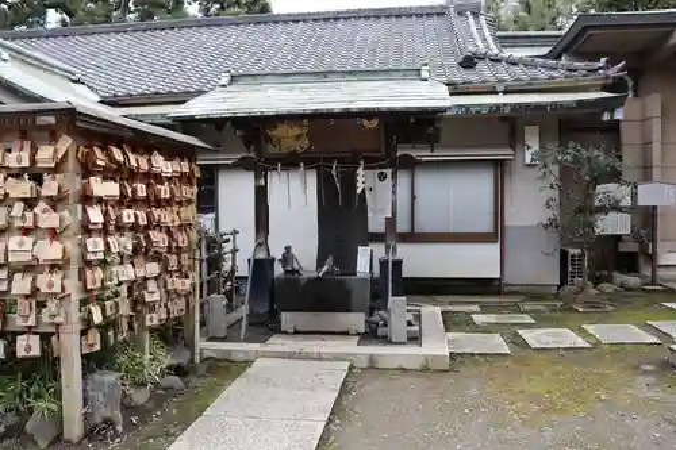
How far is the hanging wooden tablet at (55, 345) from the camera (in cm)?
374.6
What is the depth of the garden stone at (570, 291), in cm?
953.1
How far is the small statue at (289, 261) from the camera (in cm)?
677.0
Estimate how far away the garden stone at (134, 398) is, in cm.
437.9
